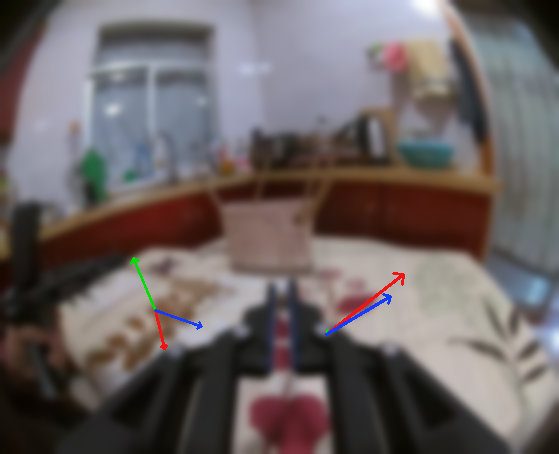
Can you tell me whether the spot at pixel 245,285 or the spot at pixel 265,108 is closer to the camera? Of the spot at pixel 245,285 and the spot at pixel 265,108, the camera is closer to the spot at pixel 245,285.
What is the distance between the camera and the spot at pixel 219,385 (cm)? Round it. The depth at the spot at pixel 219,385 is 5 centimetres.
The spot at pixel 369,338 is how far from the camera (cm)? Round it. In camera coordinates, the spot at pixel 369,338 has a depth of 25 centimetres.
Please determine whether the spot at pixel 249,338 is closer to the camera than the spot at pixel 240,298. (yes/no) yes
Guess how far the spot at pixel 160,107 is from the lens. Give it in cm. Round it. Seen from the camera, the spot at pixel 160,107 lies at a depth of 132 centimetres.
